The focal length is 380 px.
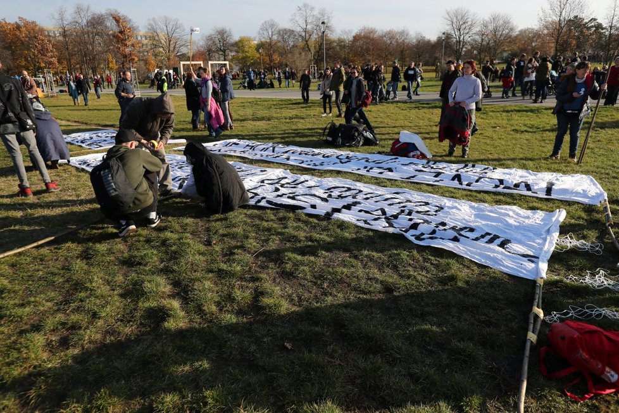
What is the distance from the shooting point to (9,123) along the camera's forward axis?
600cm

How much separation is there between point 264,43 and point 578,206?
81.6 m

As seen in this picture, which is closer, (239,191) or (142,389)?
(142,389)

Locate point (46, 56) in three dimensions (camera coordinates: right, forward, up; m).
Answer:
(-25.87, 37.03, 14.72)

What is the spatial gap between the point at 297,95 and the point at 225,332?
80.1 ft

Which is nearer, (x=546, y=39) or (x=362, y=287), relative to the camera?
(x=362, y=287)

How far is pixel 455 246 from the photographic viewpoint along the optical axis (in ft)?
15.1

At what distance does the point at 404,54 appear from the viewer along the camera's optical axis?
63156 millimetres

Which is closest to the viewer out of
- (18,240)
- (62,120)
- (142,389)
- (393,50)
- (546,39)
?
(142,389)

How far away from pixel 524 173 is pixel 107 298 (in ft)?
24.2

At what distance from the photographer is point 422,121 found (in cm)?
1437

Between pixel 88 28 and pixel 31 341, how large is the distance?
59.6 meters

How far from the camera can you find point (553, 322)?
3.32 m

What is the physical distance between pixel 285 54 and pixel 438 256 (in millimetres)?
70169

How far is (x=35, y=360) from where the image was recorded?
2.90 meters

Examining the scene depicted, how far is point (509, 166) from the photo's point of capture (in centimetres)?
814

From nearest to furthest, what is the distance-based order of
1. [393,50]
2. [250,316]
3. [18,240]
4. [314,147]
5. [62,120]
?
1. [250,316]
2. [18,240]
3. [314,147]
4. [62,120]
5. [393,50]

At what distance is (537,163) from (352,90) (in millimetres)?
5389

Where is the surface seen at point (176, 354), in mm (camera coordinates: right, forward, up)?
(-1043, 2961, -1162)

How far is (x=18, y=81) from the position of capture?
5.99 metres

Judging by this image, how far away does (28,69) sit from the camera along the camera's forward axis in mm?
42438

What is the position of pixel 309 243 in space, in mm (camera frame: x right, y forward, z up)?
(-4, 4832, -475)

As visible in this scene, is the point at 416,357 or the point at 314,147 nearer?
the point at 416,357
